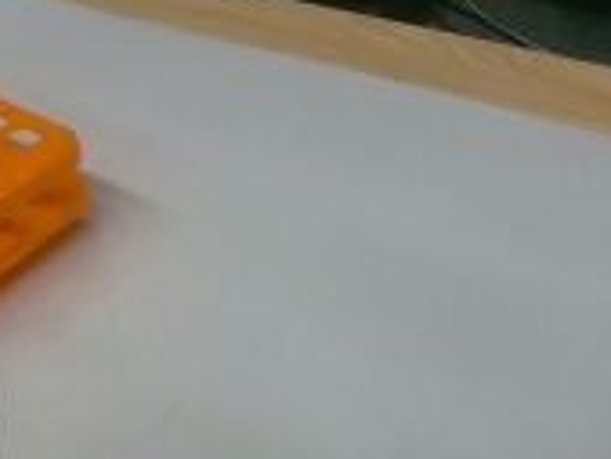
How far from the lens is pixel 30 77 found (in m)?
0.457

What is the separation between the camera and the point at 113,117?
0.418 m

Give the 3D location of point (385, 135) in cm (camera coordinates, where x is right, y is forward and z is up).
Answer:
(3.8, 38.5, 4.5)

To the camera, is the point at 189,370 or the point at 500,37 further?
the point at 500,37

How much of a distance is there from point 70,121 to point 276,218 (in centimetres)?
14.5

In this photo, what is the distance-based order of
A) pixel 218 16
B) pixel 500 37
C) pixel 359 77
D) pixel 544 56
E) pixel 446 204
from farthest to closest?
1. pixel 500 37
2. pixel 218 16
3. pixel 544 56
4. pixel 359 77
5. pixel 446 204

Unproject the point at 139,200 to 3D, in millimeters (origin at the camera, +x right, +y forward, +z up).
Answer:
(-76, 361, 13)

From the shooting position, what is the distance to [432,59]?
18.91 inches

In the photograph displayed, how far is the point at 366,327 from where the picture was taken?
11.43 inches

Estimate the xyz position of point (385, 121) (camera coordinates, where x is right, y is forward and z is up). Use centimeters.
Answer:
(3.9, 39.4, 5.3)

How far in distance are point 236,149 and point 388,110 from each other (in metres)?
0.079

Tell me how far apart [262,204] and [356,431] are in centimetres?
12.9

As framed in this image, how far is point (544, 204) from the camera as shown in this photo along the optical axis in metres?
0.337

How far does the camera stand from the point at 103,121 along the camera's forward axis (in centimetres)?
41.5

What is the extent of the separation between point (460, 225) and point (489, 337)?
62mm

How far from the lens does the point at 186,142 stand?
39.4 cm

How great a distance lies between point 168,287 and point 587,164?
7.59 inches

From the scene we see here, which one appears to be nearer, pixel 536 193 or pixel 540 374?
pixel 540 374

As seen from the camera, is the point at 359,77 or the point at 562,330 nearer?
the point at 562,330

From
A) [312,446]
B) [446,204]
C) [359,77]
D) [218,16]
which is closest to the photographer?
[312,446]

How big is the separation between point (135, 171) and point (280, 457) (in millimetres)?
180

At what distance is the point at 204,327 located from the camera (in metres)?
0.297

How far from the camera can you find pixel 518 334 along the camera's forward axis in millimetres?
283
